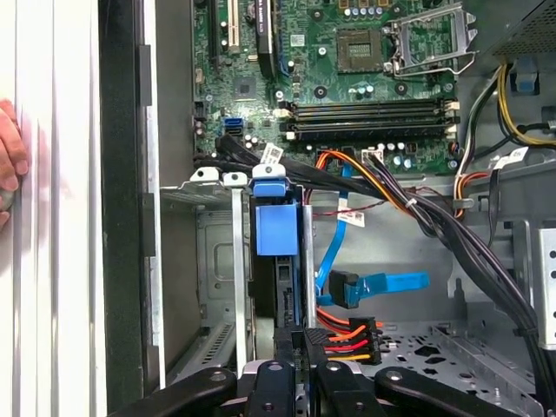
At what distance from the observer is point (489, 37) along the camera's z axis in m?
0.28

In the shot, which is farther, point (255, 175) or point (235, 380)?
point (255, 175)

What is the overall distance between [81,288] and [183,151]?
18.7cm

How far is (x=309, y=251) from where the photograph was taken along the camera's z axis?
0.625 ft

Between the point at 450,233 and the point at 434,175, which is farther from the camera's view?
the point at 434,175

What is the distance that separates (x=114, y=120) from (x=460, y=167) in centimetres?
28.0

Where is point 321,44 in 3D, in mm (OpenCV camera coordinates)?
(43, -159, 325)

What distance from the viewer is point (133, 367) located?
0.541 feet

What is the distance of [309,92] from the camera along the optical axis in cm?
32.4

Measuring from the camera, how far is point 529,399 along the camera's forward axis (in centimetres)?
18.8

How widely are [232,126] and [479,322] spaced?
0.921 feet

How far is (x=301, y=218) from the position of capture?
0.19m

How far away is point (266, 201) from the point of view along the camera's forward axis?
0.602 ft

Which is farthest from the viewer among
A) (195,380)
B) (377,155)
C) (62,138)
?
(62,138)

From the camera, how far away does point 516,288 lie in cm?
20.7

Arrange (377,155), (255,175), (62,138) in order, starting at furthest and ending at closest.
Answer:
(62,138), (377,155), (255,175)

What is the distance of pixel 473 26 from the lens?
0.29 m

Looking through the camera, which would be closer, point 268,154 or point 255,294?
point 255,294

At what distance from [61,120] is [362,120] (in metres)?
0.31

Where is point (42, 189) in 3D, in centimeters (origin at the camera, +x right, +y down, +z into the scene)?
(-24.3, -2.3, 35.4)

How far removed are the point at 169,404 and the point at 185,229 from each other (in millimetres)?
215

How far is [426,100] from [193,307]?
281 millimetres

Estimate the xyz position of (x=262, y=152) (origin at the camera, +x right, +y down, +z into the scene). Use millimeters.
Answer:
(-12, -56, 323)
